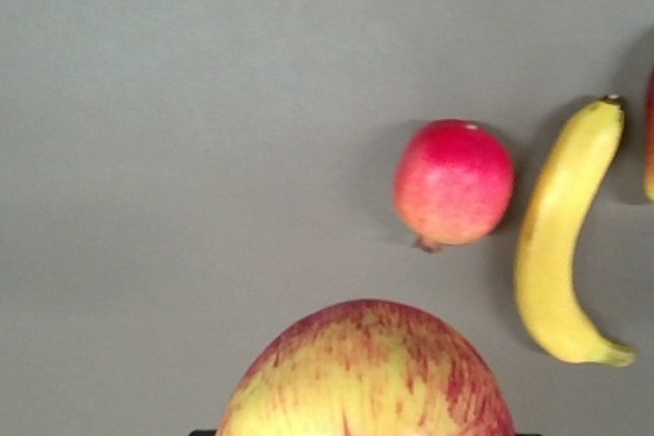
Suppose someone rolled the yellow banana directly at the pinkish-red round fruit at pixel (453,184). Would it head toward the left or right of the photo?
left
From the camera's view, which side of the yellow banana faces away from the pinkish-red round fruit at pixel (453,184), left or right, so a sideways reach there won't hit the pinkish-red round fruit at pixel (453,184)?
right
